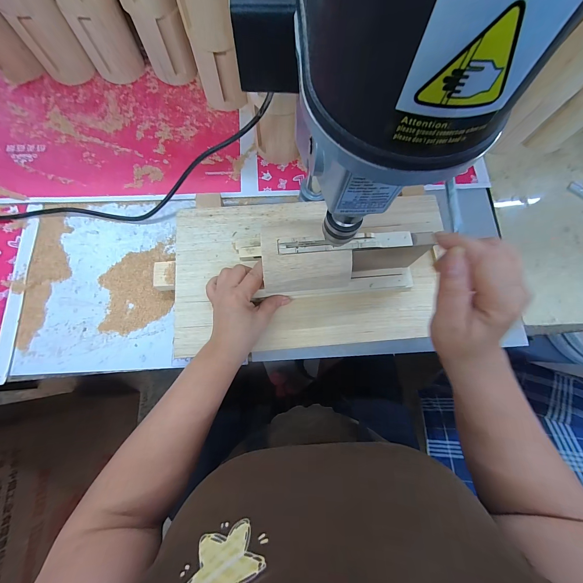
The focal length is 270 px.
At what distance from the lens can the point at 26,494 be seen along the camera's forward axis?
538mm

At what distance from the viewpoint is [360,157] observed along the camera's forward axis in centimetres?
11.5

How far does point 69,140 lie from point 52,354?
0.350 meters

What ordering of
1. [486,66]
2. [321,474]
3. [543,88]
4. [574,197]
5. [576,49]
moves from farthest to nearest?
1. [574,197]
2. [543,88]
3. [576,49]
4. [321,474]
5. [486,66]

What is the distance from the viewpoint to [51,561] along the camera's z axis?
210 mm

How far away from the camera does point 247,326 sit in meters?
0.312

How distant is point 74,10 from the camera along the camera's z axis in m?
0.381

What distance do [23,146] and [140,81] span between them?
0.222 m

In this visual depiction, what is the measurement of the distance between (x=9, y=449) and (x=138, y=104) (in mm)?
665

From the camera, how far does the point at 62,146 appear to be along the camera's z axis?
1.477 ft

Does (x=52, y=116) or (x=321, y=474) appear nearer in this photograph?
(x=321, y=474)

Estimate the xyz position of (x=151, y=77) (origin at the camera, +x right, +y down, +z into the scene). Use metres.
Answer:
(-0.252, -0.386, 0.492)

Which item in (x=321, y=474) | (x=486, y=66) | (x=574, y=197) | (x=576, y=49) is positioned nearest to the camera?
(x=486, y=66)

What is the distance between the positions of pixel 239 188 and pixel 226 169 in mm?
42

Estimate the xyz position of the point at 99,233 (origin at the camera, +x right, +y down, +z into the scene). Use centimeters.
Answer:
(-29.2, -8.8, 41.6)

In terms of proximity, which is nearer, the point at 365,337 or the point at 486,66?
the point at 486,66

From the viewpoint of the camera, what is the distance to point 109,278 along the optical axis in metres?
0.395

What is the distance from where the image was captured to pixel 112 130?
1.517ft

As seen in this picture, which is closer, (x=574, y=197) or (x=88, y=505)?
(x=88, y=505)

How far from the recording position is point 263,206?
0.403 meters

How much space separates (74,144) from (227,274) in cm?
37.9

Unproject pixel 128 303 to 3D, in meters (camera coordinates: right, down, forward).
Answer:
(-0.231, 0.016, 0.388)

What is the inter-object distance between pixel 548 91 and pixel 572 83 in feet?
0.077
